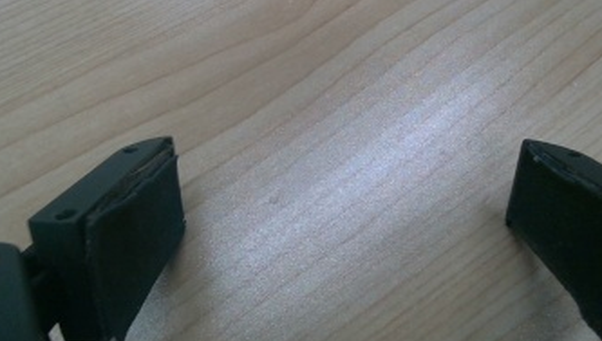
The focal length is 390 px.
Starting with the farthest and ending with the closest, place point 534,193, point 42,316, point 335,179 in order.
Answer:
point 335,179, point 534,193, point 42,316

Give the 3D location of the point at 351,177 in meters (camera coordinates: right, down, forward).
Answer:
(0.014, 0.002, 0.107)

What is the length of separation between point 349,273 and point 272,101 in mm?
54

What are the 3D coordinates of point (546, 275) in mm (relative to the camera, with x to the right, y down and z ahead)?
(62, 27, 96)

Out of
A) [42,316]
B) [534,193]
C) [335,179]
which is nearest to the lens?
[42,316]

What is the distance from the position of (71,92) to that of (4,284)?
0.078 meters

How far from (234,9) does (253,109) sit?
0.040m

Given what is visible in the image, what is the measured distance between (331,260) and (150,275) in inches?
1.66

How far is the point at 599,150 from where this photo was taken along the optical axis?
109 mm

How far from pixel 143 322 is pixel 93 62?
0.264ft

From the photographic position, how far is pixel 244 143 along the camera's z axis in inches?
4.42

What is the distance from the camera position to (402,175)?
10.7 cm

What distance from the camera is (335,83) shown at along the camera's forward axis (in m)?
0.119

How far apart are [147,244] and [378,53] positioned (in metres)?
0.088

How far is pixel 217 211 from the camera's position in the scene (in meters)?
0.105

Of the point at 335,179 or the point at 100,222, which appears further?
the point at 335,179

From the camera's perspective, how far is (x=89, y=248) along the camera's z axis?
6.3 cm

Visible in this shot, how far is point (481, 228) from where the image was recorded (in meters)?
0.101

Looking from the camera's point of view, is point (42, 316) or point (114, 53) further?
point (114, 53)

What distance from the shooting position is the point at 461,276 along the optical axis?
96 millimetres

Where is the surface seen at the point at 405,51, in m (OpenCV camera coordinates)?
(0.034, -0.038, 0.124)

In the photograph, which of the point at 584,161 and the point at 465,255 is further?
the point at 465,255

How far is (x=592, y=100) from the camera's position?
4.56 inches
